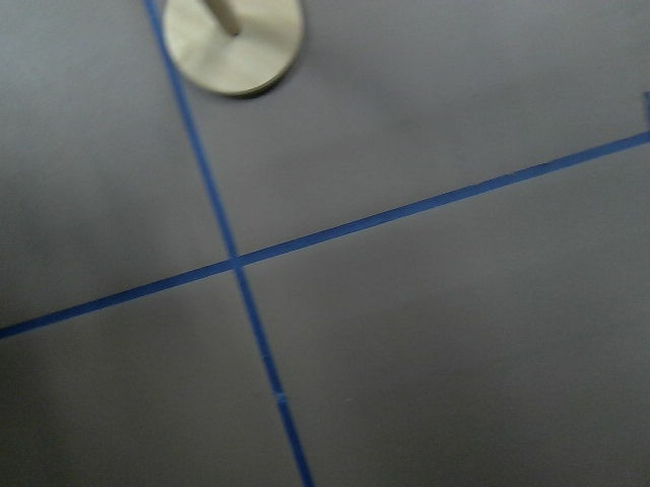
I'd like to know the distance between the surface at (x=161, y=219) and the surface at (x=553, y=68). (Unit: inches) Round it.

About 15 in

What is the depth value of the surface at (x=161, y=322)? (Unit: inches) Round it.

About 18 in

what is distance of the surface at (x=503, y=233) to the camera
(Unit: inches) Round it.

About 17 in

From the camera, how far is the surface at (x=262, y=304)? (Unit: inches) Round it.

About 18 in

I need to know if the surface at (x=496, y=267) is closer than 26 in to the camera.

Yes

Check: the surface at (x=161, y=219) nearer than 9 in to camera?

No

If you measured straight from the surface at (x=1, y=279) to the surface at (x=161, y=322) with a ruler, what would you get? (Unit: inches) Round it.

About 7 in

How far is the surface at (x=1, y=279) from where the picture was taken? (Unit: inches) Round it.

About 18 in

